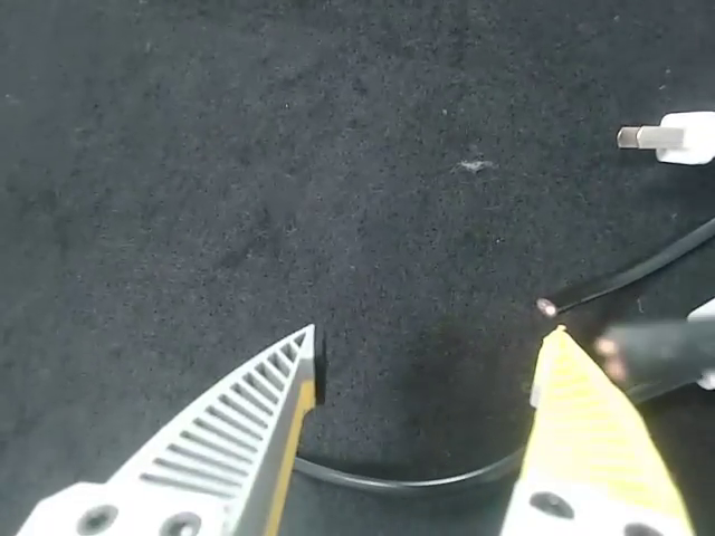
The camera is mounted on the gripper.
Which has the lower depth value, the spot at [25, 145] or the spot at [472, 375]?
It's the spot at [472, 375].
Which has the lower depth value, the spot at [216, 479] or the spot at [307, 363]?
It's the spot at [216, 479].
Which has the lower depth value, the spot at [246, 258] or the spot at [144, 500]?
It's the spot at [144, 500].
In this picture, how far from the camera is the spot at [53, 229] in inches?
I'd say 7.3 in.
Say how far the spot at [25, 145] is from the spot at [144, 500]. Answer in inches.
The distance is about 6.9 in.
